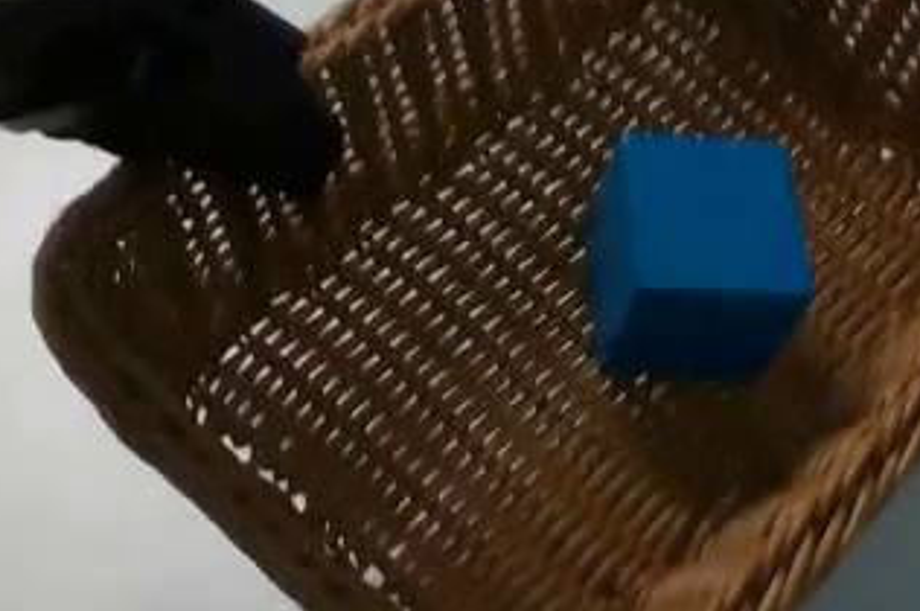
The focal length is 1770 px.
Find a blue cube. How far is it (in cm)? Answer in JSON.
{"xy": [700, 257], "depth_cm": 49.7}
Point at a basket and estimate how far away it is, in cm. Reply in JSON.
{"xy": [537, 542], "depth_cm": 50.0}
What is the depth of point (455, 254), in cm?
55.3
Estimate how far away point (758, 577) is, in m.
0.396
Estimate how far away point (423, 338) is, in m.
0.537
